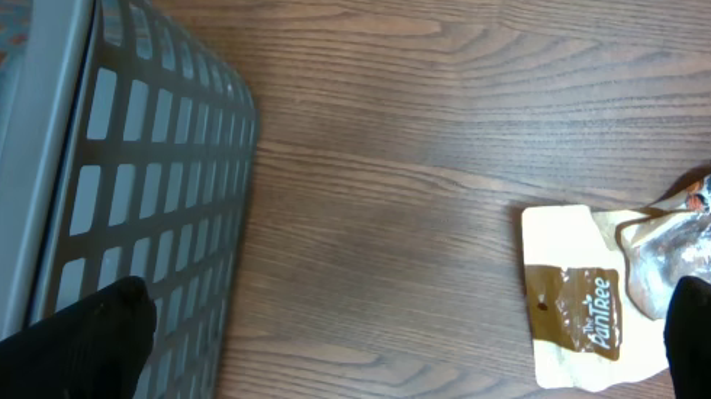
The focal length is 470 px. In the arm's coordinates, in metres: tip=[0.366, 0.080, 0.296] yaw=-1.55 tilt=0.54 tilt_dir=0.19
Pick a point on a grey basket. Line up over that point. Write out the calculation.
Grey basket: at (25, 203)
Where the gripper would land: (419, 207)
Error right in the image ≈ -0.108 m
Error up in the image ≈ 0.016 m
Image right, in the arm's axes = (cos(yaw), sin(yaw)) = (cos(-1.55), sin(-1.55)) = (0.021, -1.000)
Image up, in the arm's axes = (-sin(yaw), cos(yaw)) = (1.000, 0.021)
Move = error right × image right + error up × image up = -0.108 × (0.021, -1.000) + 0.016 × (1.000, 0.021) = (0.014, 0.108) m
Goal = tip + move = (0.366, 0.080) + (0.014, 0.108) = (0.380, 0.188) m
Length of the move = √(0.014² + 0.108²) = 0.109 m
Already lined up (within 0.02 m)? 0.109 ≥ 0.02, so no
